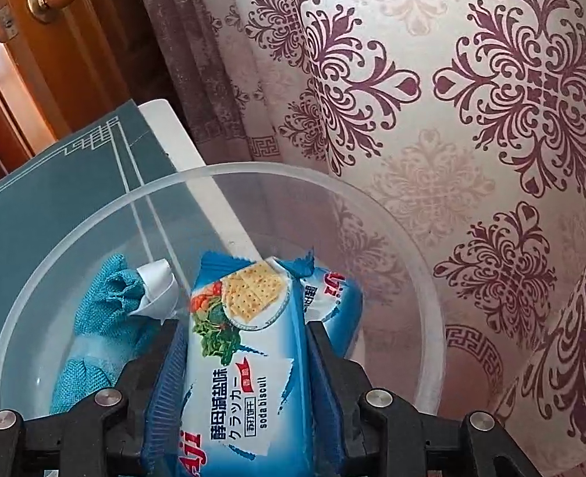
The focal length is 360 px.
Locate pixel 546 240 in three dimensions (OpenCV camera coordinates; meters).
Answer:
(0.181, 0.002, 0.208)

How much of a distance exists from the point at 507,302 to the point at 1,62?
164.5 cm

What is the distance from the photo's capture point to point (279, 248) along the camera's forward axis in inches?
8.36

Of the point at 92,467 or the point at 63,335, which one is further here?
the point at 63,335

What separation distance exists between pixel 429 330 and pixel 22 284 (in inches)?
11.42

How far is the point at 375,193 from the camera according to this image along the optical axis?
0.789 ft

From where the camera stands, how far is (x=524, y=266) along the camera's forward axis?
0.787ft

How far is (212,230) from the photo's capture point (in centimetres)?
22.8

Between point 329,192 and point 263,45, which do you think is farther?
point 263,45

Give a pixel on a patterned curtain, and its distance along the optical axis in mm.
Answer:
[502,103], 181 mm

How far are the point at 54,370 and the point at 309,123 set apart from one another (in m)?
0.442

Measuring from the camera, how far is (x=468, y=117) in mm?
190

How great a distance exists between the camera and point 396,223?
0.524ft

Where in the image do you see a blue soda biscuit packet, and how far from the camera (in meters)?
(240, 383), 0.099 meters

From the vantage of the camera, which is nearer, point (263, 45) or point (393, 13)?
point (393, 13)

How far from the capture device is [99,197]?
291 millimetres

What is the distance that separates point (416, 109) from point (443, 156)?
0.125ft

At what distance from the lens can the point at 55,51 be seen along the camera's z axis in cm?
43.2

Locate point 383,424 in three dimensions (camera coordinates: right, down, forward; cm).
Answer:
(2.2, 4.2, 7.2)

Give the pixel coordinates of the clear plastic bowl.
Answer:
[391,237]
